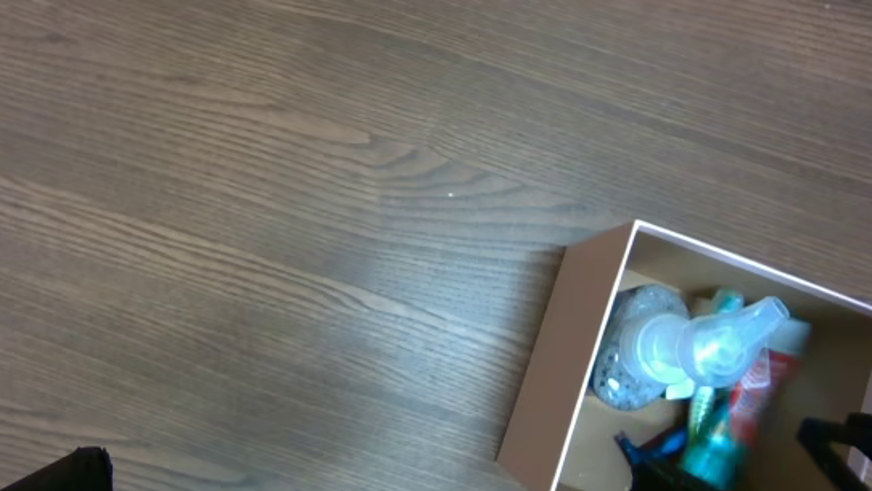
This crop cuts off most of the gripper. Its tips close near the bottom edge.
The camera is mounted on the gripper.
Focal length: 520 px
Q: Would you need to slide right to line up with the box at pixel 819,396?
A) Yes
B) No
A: A) Yes
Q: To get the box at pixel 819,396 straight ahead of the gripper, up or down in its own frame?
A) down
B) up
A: A) down
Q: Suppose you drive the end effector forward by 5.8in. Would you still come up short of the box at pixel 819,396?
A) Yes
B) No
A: A) Yes
